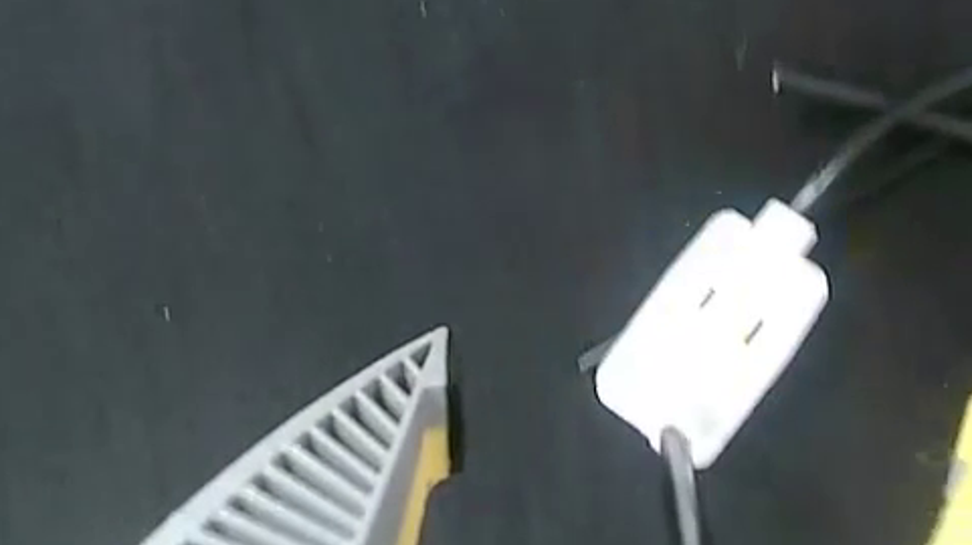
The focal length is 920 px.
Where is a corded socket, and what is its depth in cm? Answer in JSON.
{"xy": [740, 307], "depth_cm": 19.6}
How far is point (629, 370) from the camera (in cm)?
20.3
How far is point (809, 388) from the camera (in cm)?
21.0
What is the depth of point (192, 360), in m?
0.229
